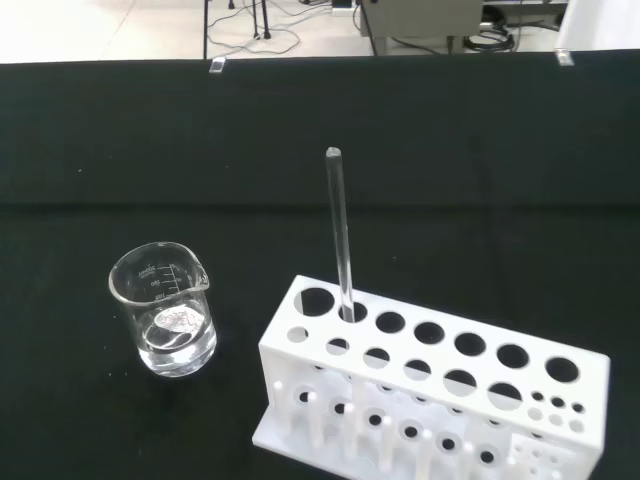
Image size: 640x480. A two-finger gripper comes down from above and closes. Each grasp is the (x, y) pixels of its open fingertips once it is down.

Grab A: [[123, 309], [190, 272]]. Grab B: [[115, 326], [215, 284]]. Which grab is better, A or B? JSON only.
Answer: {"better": "B", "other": "too_narrow"}

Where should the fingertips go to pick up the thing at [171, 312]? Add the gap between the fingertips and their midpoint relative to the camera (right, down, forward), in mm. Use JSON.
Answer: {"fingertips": [[105, 316], [217, 277]], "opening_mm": 90, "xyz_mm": [-128, 44, 490]}

